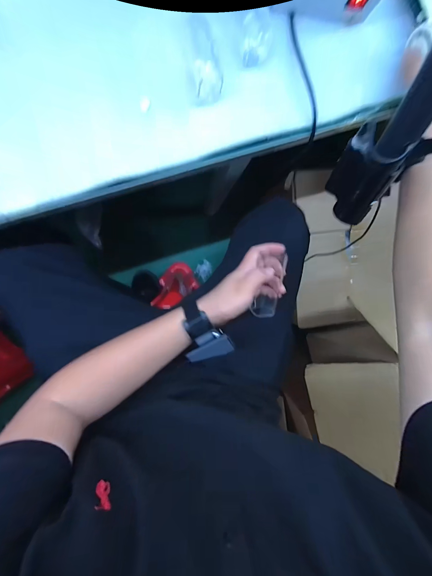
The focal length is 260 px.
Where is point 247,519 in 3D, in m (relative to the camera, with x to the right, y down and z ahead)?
(0.026, 0.192, 0.217)

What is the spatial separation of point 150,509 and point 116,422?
6.56 inches

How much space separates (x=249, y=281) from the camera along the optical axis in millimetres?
351

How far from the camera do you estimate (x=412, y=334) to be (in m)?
0.31

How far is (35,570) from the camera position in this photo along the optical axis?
159 millimetres

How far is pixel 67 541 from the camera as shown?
180 mm

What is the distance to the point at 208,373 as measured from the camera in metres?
0.44

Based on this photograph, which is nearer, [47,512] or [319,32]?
[47,512]

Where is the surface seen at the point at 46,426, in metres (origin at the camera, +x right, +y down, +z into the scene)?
(-0.199, 0.162, 0.308)

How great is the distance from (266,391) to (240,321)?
0.12m

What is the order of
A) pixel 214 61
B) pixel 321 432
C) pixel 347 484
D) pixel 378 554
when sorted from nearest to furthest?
1. pixel 378 554
2. pixel 347 484
3. pixel 214 61
4. pixel 321 432

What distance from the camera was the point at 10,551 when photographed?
16.7cm

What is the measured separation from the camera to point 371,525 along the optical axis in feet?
0.65

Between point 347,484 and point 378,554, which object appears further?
point 347,484

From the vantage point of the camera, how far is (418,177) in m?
0.34

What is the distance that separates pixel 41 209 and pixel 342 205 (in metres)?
0.39

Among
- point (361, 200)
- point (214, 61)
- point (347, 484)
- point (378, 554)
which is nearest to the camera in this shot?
point (378, 554)

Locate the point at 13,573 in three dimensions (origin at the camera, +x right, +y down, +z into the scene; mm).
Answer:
(-121, 170, 156)

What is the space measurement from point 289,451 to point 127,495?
0.16m

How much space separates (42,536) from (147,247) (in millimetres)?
1254

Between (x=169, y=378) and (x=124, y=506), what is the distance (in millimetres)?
216

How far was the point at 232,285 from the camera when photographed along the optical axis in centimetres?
35.6

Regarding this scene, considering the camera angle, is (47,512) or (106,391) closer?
(47,512)
